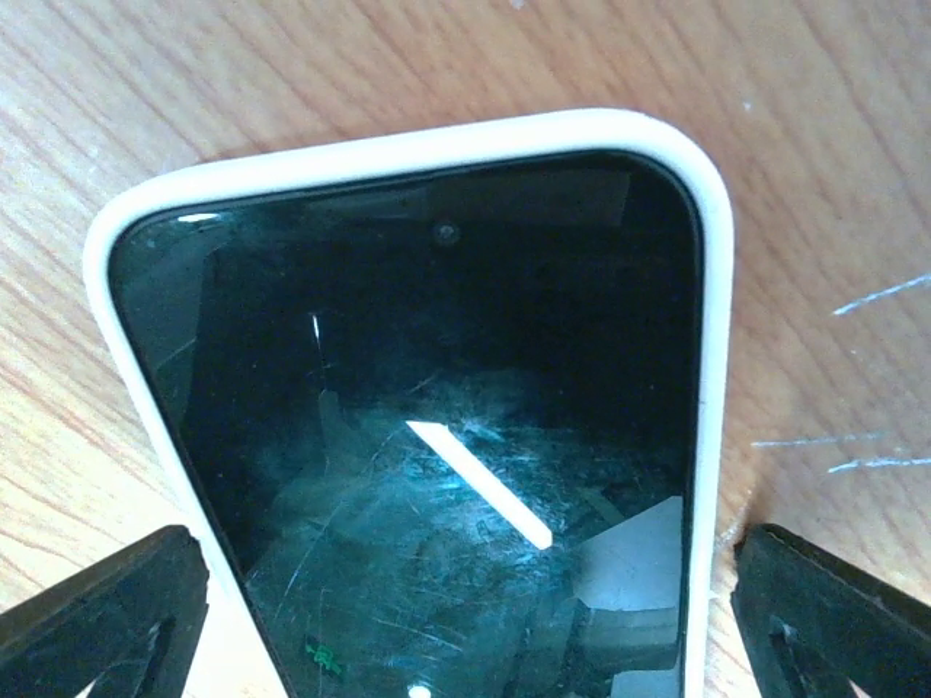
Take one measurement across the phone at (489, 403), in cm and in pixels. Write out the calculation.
Real size ≈ 8.2 cm
Opposite edges: (136, 403), (722, 403)
Apparent size = 722 - 136 = 586 px
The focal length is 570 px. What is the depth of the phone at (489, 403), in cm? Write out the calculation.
Depth = focal length · real size / apparent size = 570 · 8.2 / 586 = 8.0 cm
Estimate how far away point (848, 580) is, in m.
0.07
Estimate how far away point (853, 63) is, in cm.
6.3
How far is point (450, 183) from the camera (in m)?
0.07
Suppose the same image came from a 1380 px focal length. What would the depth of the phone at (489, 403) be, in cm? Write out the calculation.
Depth = focal length · real size / apparent size = 1380 · 8.2 / 586 = 19.3 cm
